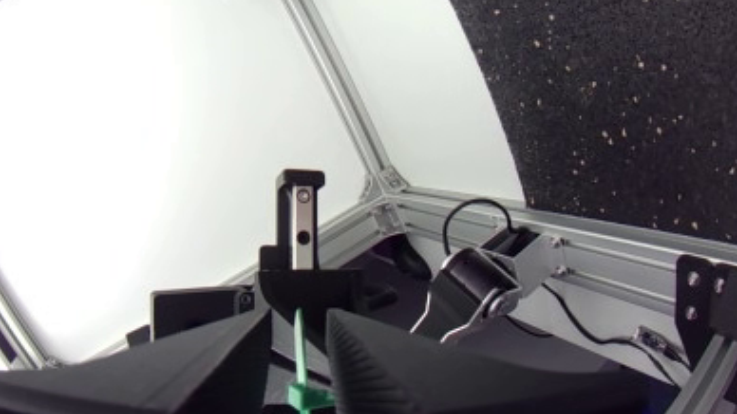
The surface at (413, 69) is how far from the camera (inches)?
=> Its depth is about 23.3 in.
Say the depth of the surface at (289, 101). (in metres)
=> Approximately 0.762 m.
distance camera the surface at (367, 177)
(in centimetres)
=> Somewhere near 83.4 cm.
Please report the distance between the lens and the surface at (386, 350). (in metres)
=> Roughly 0.073 m.
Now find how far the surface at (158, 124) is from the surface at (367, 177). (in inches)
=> Roughly 15.8 in in a straight line.
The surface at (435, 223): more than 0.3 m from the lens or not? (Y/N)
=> Y
